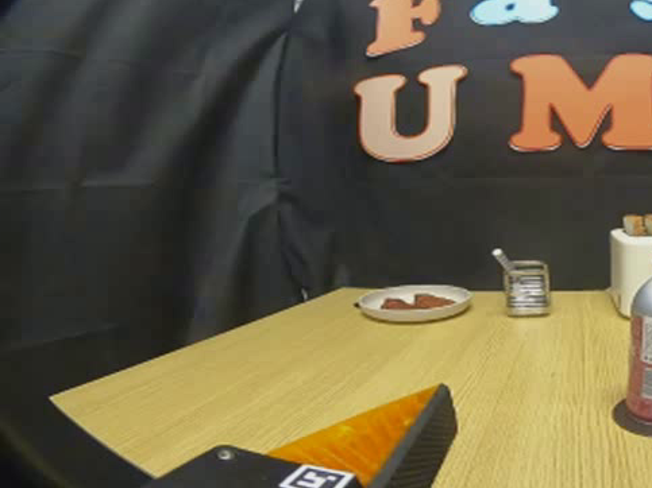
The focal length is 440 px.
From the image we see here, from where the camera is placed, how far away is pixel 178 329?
1055 millimetres

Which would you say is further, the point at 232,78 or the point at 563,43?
the point at 232,78

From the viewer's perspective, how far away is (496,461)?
283 millimetres

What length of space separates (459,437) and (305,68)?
109.8cm

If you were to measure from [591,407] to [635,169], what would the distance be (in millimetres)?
632

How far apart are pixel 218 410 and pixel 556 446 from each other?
34.8 cm

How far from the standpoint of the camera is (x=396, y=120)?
0.995 metres

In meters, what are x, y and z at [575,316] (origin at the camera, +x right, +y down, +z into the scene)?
(0.382, 0.136, 0.603)

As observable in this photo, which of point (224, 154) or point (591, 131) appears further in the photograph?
point (224, 154)

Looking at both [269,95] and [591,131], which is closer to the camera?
[591,131]

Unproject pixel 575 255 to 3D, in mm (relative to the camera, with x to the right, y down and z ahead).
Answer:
(502, 29, 793)

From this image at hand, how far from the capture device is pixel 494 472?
0.880ft

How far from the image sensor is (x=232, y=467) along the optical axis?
0.094 metres

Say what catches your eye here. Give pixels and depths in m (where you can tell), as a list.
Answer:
- small metal holder (528, 286): 0.631 m
- dark round coaster (636, 425): 0.269 m
- wooden desk (540, 464): 0.262 m
- plate (413, 302)
- white toaster (640, 264): 0.515 m

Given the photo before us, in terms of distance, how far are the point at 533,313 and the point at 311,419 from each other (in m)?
0.422

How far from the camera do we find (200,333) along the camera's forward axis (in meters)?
1.083

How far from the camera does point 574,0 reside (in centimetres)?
72.4

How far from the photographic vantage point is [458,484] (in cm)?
26.5
